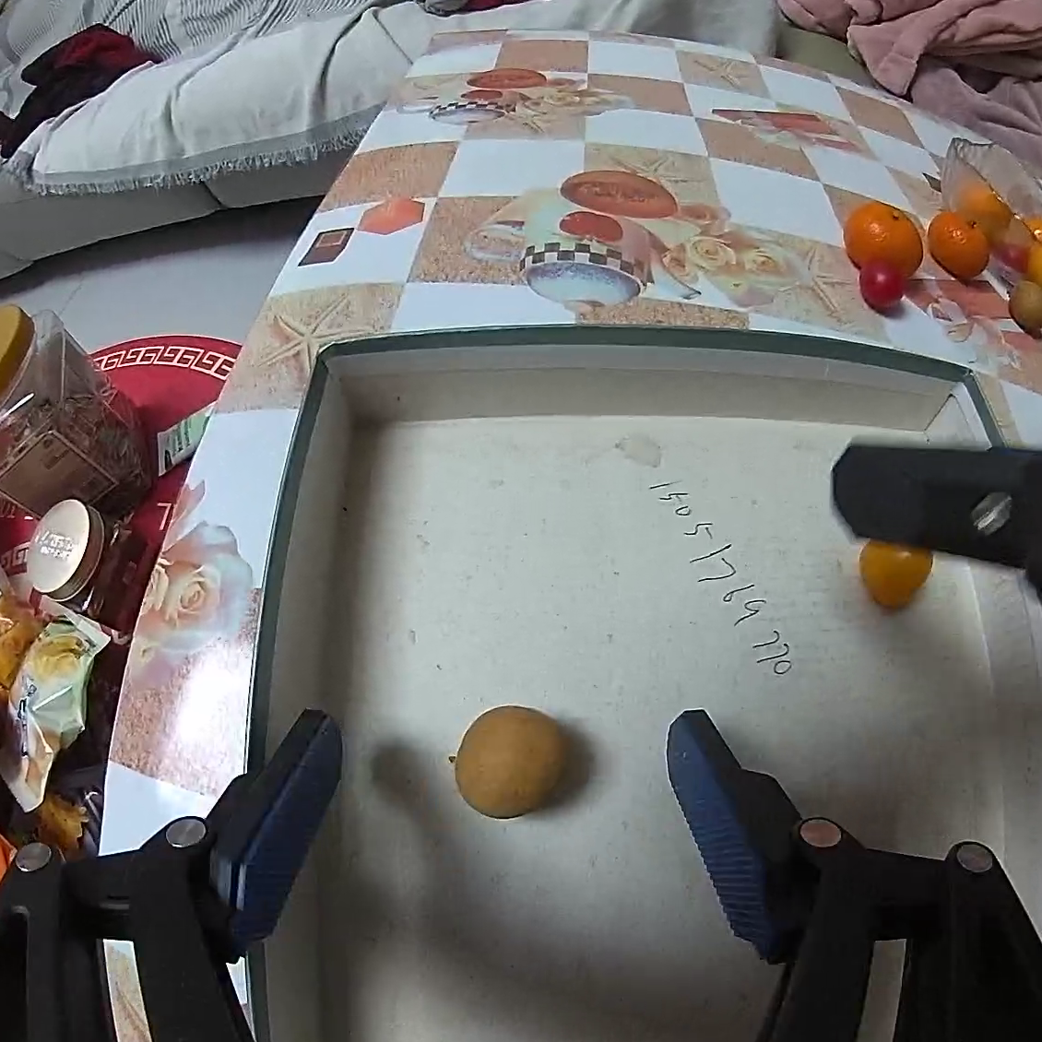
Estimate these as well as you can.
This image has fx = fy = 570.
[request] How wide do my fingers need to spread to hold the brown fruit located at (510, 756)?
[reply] Just about 2.3 cm.
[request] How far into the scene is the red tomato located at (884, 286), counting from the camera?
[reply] Looks like 17.5 cm.
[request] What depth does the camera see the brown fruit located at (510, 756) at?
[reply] Depth: 11.5 cm.
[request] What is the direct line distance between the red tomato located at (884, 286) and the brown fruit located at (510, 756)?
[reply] It's about 22.9 cm.
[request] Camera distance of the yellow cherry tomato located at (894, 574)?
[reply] About 12.8 cm from the camera.
